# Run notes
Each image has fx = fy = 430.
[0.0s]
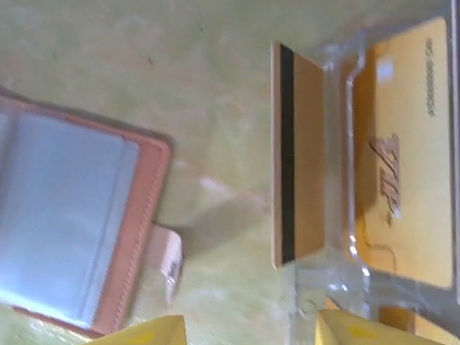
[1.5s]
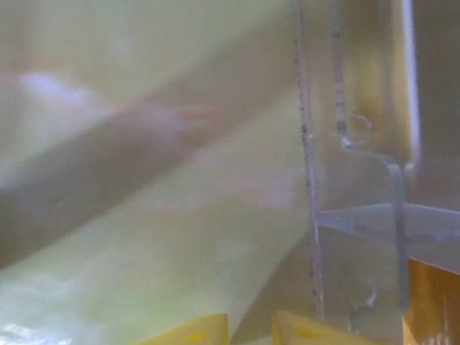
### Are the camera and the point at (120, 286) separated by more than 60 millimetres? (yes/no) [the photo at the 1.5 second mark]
Yes

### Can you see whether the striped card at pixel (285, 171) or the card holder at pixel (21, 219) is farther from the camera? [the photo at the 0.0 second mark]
The card holder

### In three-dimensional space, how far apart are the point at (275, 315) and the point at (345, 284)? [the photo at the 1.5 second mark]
About 20 millimetres

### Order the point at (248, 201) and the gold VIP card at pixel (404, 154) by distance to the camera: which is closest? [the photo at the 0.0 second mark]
The gold VIP card at pixel (404, 154)

